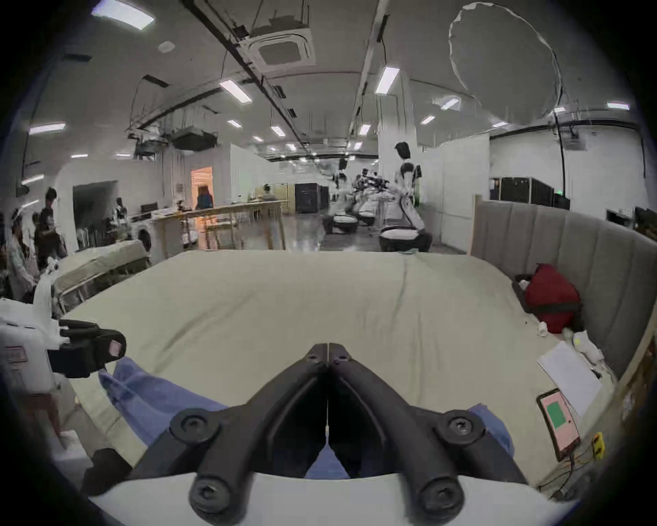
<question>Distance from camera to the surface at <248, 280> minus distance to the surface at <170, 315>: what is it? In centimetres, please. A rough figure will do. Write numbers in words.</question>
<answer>Twenty-seven centimetres</answer>
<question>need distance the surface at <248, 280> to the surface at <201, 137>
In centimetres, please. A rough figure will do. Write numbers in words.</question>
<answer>Seven hundred ten centimetres</answer>
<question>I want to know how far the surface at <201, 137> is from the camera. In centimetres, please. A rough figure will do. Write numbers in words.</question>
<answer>Four hundred seventy-three centimetres</answer>
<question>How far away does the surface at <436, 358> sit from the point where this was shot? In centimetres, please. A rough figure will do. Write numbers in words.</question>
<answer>Thirty-three centimetres</answer>
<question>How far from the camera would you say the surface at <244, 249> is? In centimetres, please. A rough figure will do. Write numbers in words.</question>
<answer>Three hundred sixteen centimetres</answer>
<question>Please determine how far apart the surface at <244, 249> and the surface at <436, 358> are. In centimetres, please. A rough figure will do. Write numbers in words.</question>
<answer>Three hundred thirty-two centimetres</answer>
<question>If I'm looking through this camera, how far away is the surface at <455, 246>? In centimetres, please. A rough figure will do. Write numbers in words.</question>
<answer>Two hundred sixty-two centimetres</answer>
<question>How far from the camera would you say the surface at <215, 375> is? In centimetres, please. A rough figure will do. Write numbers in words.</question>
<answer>Twenty-nine centimetres</answer>
